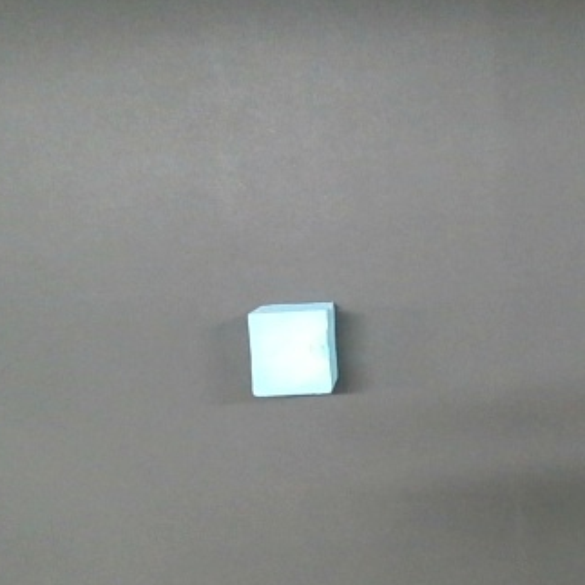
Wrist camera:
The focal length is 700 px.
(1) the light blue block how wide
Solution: I'd estimate 64 mm.
